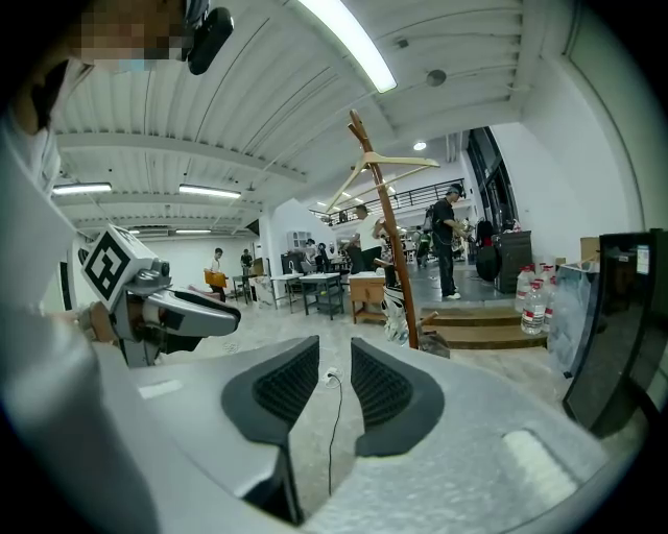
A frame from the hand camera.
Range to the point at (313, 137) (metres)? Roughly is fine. It's 1.90 metres away.
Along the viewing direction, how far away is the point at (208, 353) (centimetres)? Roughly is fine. Approximately 165 centimetres.
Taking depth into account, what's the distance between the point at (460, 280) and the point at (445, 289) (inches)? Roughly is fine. About 43 inches.
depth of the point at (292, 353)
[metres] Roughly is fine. Estimated at 0.08 metres.
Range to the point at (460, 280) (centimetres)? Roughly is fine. Approximately 273 centimetres.
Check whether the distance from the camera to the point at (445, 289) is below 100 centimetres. no
